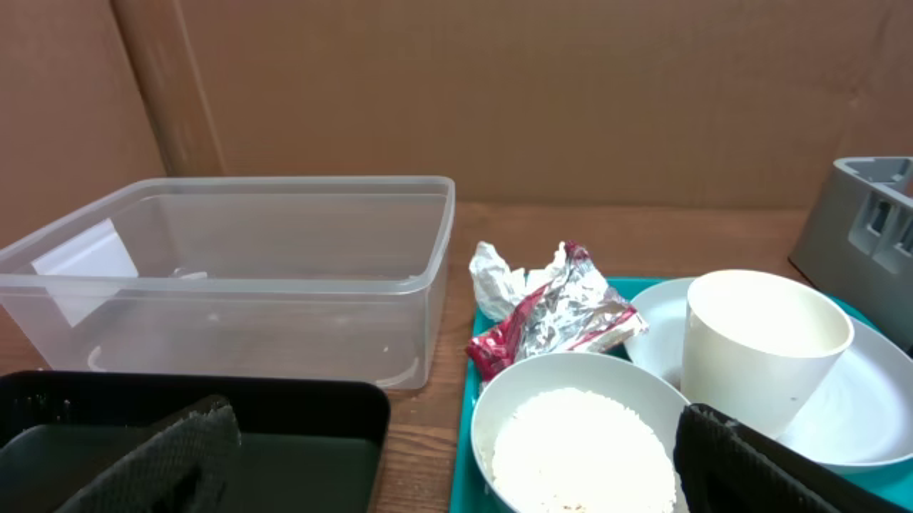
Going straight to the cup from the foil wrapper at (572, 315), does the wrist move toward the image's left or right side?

right

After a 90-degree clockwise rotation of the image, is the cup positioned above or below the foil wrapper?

below

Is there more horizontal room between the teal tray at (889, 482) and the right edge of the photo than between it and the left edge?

no

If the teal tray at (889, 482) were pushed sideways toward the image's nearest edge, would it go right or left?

right

